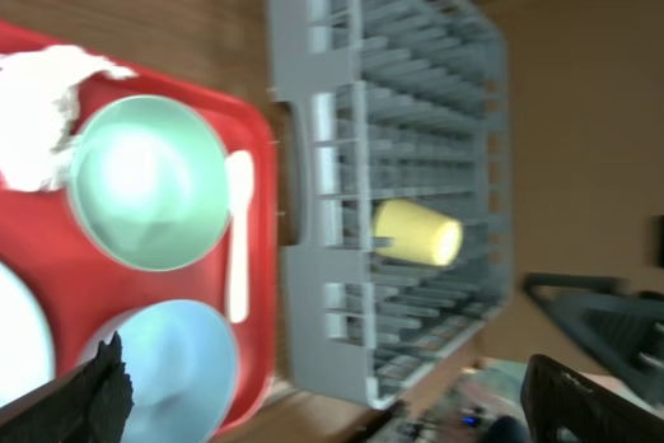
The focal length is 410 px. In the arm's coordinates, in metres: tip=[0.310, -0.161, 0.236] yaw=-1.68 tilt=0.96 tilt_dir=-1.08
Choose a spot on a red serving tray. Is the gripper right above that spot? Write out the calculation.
Red serving tray: pixel (18, 224)
Going straight down, the gripper lands at: (28, 290)
Gap right in the image ≈ -0.002 m
Gap up in the image ≈ 0.039 m
Image right, in the arm's axes = (cos(yaw), sin(yaw)) = (cos(-1.68), sin(-1.68)) = (-0.109, -0.994)
Image up, in the arm's axes = (-sin(yaw), cos(yaw)) = (0.994, -0.109)
Move = gap right × image right + gap up × image up = -0.002 × (-0.109, -0.994) + 0.039 × (0.994, -0.109) = (0.039, -0.002) m
Target = tip + move = (0.310, -0.161) + (0.039, -0.002) = (0.349, -0.163) m
Length of the move = √(0.039² + (-0.002)²) = 0.039 m
Lined up (within 0.02 m)? 0.039 ≥ 0.02, so no
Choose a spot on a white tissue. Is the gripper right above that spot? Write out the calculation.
White tissue: pixel (15, 87)
Going straight down, the gripper lands at: (28, 290)
Gap right in the image ≈ -0.013 m
Gap up in the image ≈ 0.115 m
Image right, in the arm's axes = (cos(yaw), sin(yaw)) = (cos(-1.68), sin(-1.68)) = (-0.109, -0.994)
Image up, in the arm's axes = (-sin(yaw), cos(yaw)) = (0.994, -0.109)
Move = gap right × image right + gap up × image up = -0.013 × (-0.109, -0.994) + 0.115 × (0.994, -0.109) = (0.116, 0.000) m
Target = tip + move = (0.310, -0.161) + (0.116, 0.000) = (0.426, -0.161) m
Length of the move = √(0.116² + 0.000²) = 0.116 m
Lined up (within 0.02 m)? 0.116 ≥ 0.02, so no
